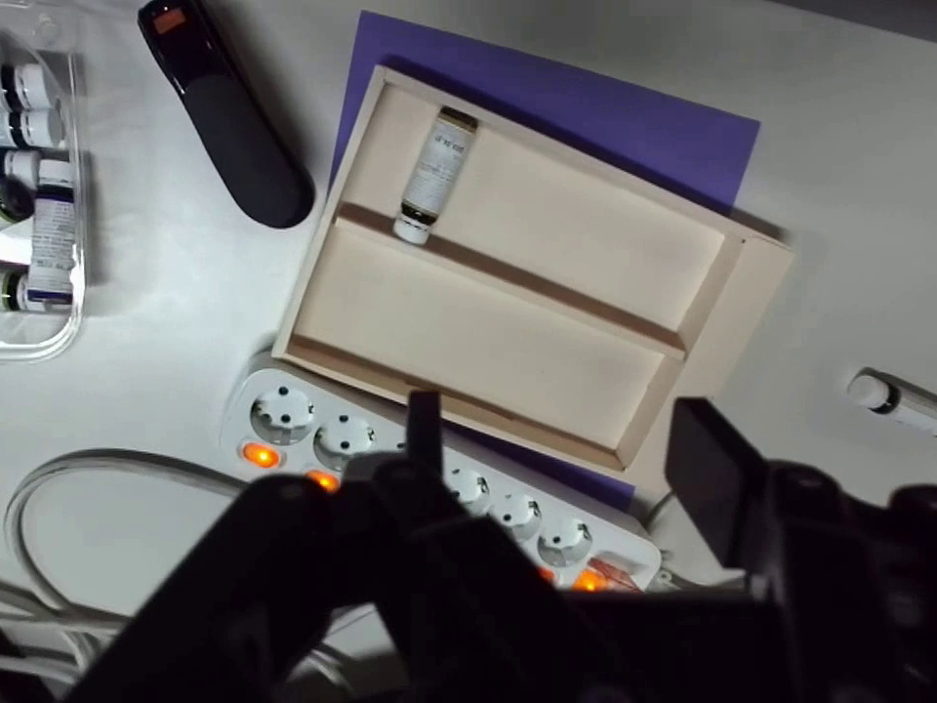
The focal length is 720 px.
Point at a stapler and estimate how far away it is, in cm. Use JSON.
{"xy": [232, 123], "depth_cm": 36.9}
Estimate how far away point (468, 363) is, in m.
0.47
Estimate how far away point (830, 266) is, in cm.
49.6
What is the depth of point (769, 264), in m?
0.46
